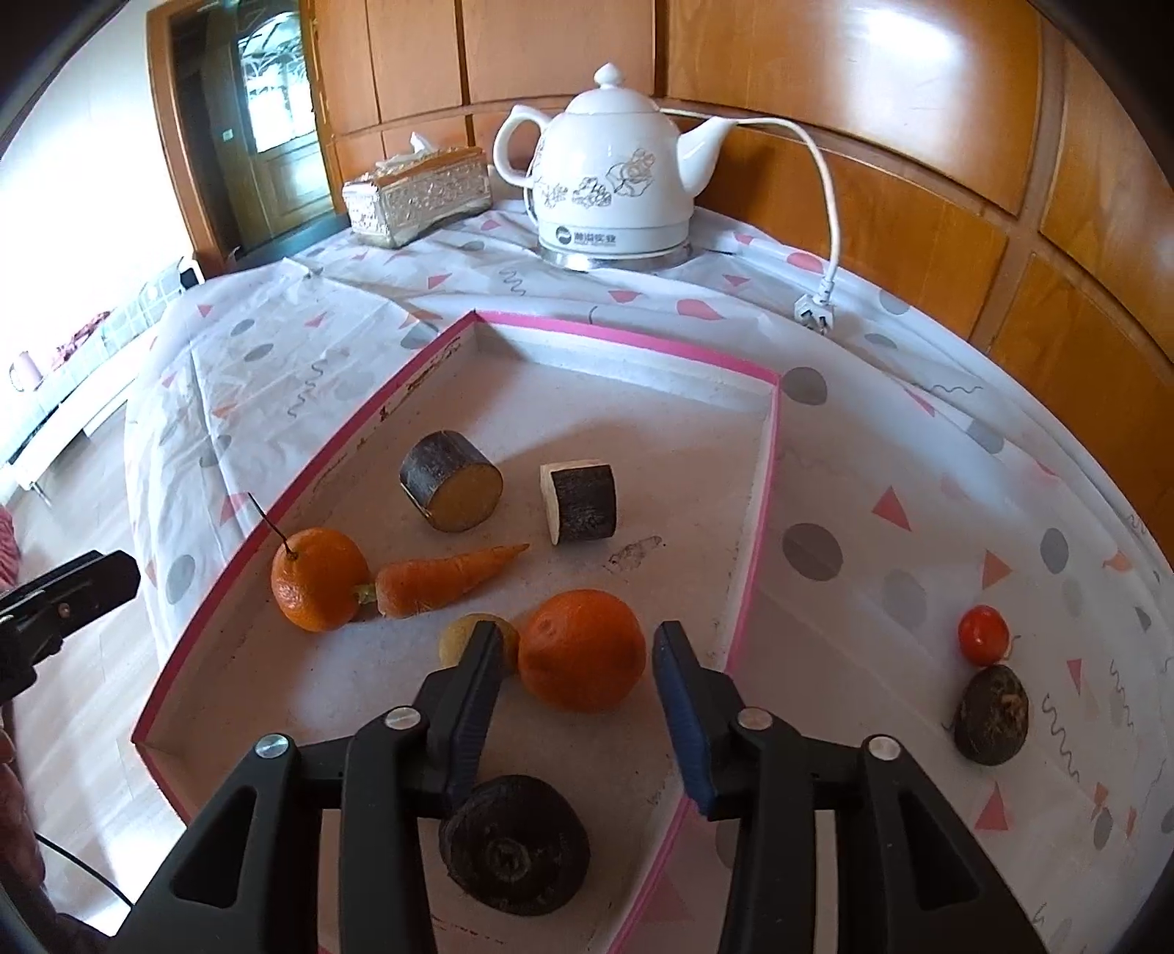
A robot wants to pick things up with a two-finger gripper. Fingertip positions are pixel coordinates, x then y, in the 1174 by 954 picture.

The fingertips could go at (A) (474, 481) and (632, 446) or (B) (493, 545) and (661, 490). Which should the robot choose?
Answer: B

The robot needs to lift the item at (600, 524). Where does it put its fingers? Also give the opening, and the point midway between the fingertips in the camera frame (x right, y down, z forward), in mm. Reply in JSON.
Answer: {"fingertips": [[518, 522], [638, 516]], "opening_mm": 48, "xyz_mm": [1, 3, 180]}

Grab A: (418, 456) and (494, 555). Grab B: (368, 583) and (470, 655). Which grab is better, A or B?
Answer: A

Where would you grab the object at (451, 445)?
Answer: [[397, 488], [486, 540]]

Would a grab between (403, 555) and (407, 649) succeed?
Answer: Yes

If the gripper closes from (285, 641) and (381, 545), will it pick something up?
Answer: Yes

